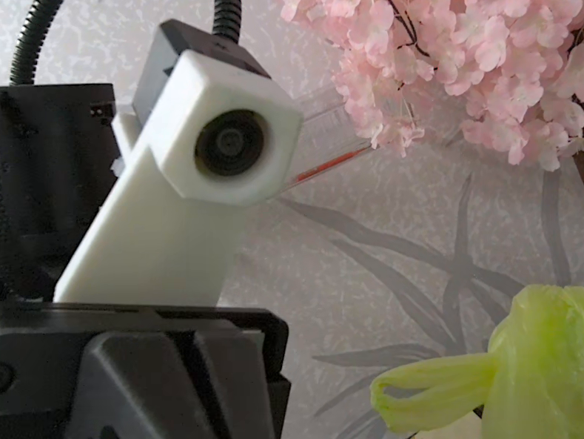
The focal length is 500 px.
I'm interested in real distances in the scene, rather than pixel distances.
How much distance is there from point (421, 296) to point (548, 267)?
18.1 cm

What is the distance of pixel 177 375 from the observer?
130 millimetres

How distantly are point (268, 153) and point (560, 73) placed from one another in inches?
13.95

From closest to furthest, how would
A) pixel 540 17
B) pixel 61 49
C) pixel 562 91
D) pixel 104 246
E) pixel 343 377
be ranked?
pixel 104 246 < pixel 540 17 < pixel 562 91 < pixel 61 49 < pixel 343 377

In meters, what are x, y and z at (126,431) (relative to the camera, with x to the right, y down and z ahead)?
(-0.037, 0.045, 0.119)

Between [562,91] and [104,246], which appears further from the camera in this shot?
[562,91]

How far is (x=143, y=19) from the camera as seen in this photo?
1.977 feet

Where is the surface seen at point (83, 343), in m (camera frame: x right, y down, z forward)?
(-0.052, 0.029, 0.134)

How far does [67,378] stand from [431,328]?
1.918 feet

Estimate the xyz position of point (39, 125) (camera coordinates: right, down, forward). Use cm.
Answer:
(-9.1, -3.2, 19.0)

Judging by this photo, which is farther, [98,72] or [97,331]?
[98,72]

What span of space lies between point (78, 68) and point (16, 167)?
1.536 feet

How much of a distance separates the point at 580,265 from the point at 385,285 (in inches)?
10.82

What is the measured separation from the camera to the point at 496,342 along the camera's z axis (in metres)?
0.341

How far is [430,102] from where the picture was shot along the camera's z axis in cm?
48.1

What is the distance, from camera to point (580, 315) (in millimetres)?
308

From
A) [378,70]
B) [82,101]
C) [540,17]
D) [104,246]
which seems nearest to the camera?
[104,246]

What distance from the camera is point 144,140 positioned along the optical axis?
138 millimetres

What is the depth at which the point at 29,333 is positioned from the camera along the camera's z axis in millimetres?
127

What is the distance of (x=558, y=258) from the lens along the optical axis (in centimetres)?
65.3

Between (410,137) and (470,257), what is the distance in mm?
275

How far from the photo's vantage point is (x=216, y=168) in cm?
14.0
